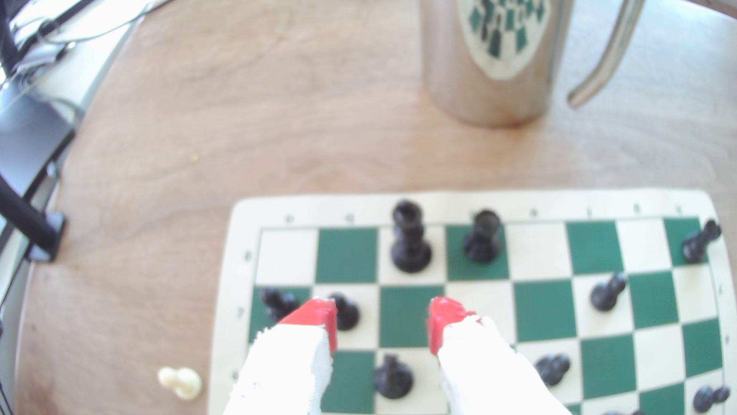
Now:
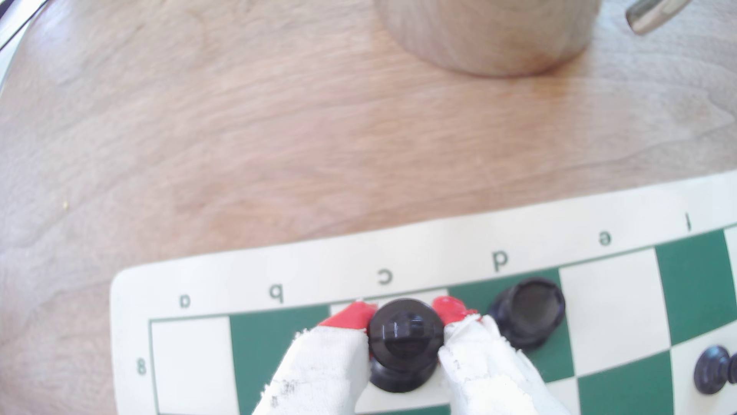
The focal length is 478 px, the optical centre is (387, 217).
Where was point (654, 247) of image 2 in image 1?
[564, 222]
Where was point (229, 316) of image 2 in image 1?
[319, 229]
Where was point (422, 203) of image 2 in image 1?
[436, 184]
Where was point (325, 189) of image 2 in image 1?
[384, 171]
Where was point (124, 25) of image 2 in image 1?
[245, 51]
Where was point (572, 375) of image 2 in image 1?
[508, 278]
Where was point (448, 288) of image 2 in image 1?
[444, 226]
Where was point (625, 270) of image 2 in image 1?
[544, 230]
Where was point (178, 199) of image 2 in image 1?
[291, 165]
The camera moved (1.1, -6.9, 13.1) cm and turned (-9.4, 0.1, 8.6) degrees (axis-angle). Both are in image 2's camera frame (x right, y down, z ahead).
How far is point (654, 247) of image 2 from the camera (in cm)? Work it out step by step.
Match in image 1: (564, 222)
Lens distortion: too large to triangulate
Depth: about 14.1 cm
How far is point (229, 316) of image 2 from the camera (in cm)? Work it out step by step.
Match in image 1: (319, 229)
Lens distortion: too large to triangulate
Depth: about 15.7 cm
